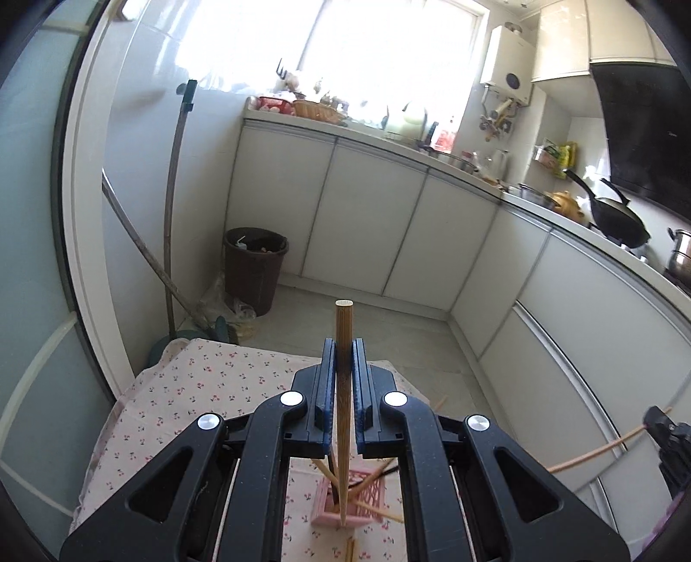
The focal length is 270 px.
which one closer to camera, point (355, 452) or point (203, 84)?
point (355, 452)

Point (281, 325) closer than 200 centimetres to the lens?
Yes.

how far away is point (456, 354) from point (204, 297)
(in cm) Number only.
115.4

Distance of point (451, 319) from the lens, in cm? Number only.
134.8

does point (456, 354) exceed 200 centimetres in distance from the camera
No.

